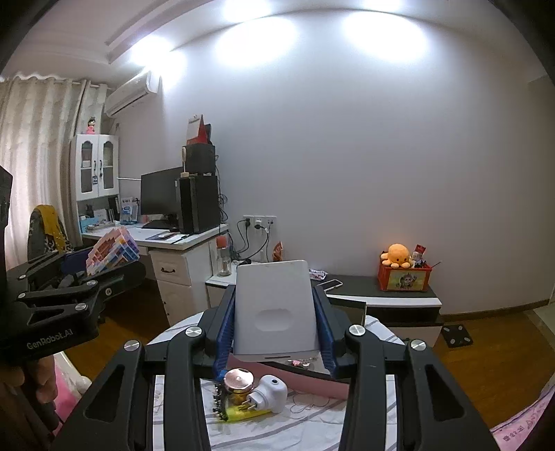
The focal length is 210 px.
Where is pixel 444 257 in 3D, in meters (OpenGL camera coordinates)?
(1.208, -0.142, -1.148)

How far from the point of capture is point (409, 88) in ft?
3.11

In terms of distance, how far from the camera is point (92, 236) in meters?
1.36

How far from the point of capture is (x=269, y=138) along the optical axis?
1319 mm

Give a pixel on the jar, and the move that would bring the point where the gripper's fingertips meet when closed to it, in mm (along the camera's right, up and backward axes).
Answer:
[238, 380], offset (-53, -172, -130)

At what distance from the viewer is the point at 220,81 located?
51.09 inches

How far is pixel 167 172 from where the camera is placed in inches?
56.54

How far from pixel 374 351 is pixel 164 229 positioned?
1603mm

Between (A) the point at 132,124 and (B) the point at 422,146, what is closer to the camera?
(B) the point at 422,146

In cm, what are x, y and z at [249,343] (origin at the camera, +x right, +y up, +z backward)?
(-1.0, -4.5, -8.4)

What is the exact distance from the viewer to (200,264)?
123.2 centimetres

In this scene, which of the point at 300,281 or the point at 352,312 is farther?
the point at 352,312

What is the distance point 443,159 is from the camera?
1.01 metres

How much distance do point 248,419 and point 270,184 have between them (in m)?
1.32

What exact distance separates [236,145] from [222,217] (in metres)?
0.54

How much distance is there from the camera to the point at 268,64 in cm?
117.1

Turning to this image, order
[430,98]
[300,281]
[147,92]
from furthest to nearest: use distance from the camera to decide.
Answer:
[147,92]
[430,98]
[300,281]

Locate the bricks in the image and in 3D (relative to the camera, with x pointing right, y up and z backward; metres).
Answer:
[113,248], at (-0.123, -0.009, -0.131)

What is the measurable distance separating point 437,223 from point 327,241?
0.80 meters
